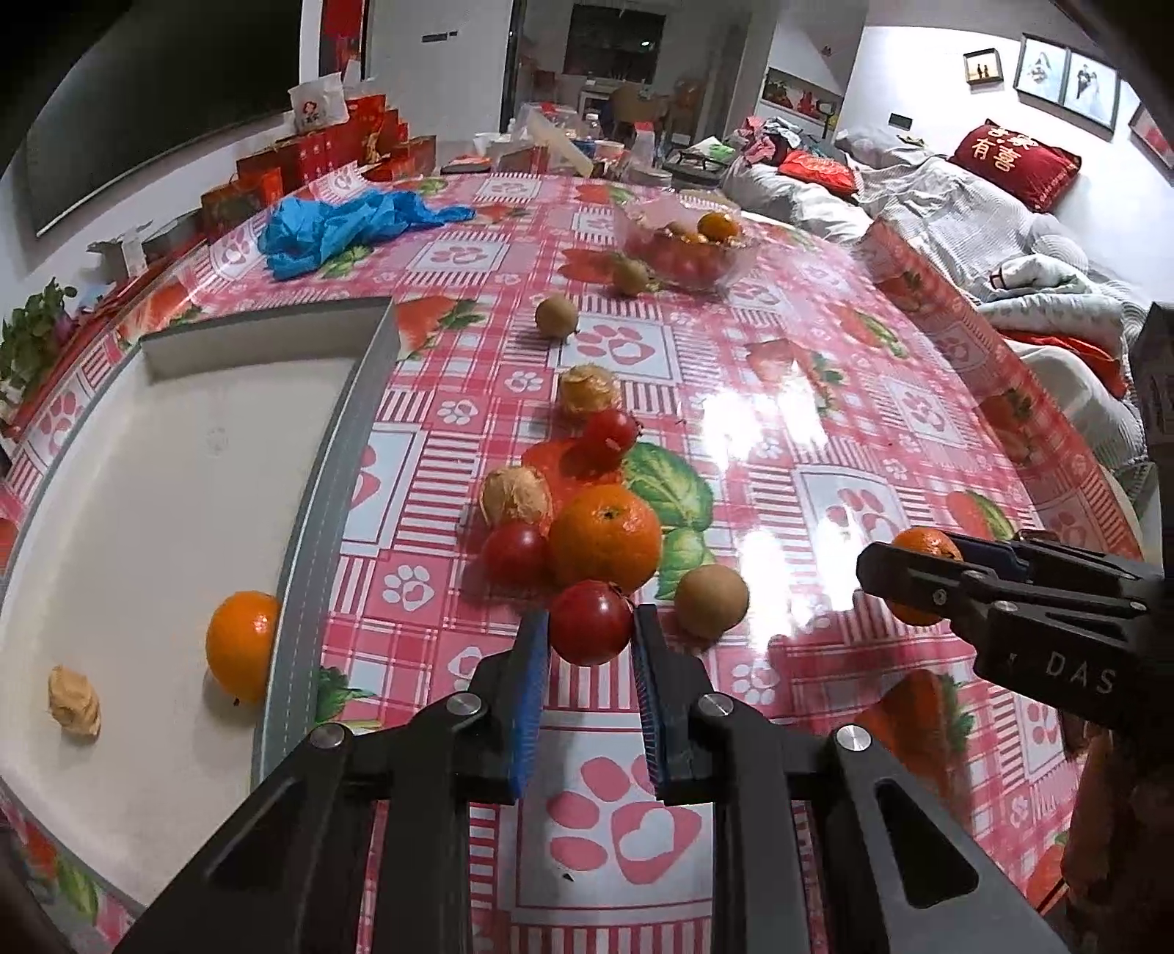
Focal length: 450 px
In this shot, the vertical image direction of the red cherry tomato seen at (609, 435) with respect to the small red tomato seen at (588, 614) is up.
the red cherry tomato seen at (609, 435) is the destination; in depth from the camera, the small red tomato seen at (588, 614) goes farther
